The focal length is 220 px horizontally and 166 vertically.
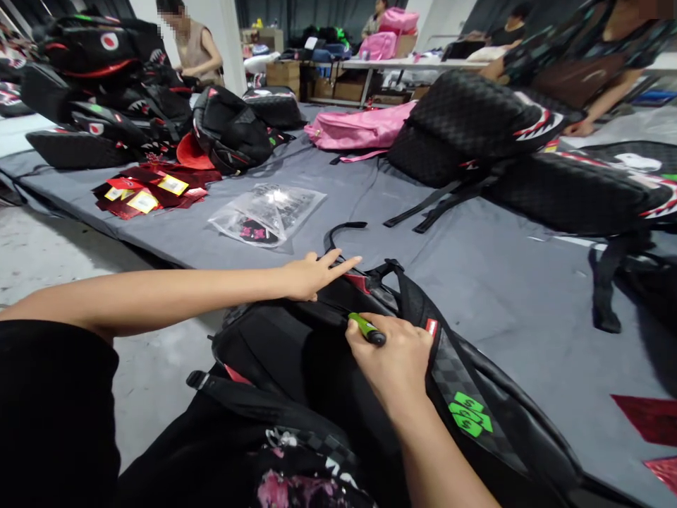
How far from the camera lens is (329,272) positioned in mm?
348

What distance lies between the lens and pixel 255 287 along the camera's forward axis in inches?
9.31

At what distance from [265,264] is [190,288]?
0.327 meters

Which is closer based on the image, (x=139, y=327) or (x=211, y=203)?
(x=139, y=327)

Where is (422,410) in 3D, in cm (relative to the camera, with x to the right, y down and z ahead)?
(8.0, 21.1, 25.3)

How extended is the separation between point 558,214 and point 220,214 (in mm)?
913

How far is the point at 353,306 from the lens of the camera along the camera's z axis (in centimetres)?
38.5

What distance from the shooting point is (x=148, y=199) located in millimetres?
601

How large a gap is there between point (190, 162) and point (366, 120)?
2.626ft

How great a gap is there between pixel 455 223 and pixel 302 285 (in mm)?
609

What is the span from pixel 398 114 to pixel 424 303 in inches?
43.79

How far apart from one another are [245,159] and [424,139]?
23.38 inches

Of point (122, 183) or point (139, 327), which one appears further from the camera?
point (122, 183)

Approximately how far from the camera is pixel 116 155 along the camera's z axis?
0.724m

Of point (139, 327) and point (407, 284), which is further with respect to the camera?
point (407, 284)

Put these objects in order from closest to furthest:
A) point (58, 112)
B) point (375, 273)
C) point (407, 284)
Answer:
1. point (407, 284)
2. point (375, 273)
3. point (58, 112)

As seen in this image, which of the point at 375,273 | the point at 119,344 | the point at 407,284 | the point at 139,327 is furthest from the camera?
the point at 119,344

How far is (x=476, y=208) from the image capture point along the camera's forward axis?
2.707ft

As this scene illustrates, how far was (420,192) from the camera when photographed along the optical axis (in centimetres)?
85.7

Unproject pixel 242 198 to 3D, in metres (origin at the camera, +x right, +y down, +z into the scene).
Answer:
(-0.258, -0.200, 0.562)

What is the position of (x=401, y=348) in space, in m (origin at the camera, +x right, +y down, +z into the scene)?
(0.065, 0.140, 0.272)

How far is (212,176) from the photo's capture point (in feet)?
2.571

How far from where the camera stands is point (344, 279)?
37.9cm
